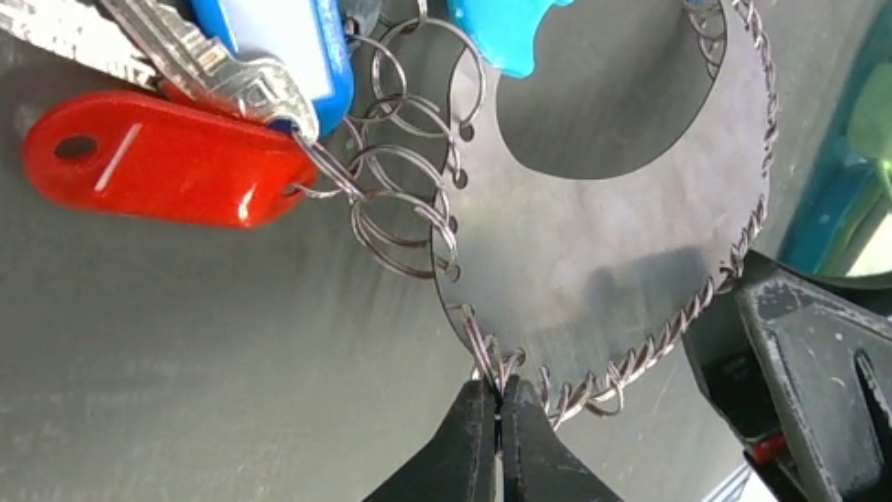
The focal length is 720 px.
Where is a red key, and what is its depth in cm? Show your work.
Position in the image: (125, 152)
Endpoints: (26, 140), (315, 176)
Apparent size = √((315 − 26)² + (176 − 140)²) = 291 px
Actual size ≈ 4.6 cm
Distance from the camera = focal length × actual size ÷ apparent size = 720 × 4.6 ÷ 291 = 11.4 cm
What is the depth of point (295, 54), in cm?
11.8
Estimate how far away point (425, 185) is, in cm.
16.2
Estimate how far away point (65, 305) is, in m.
0.115
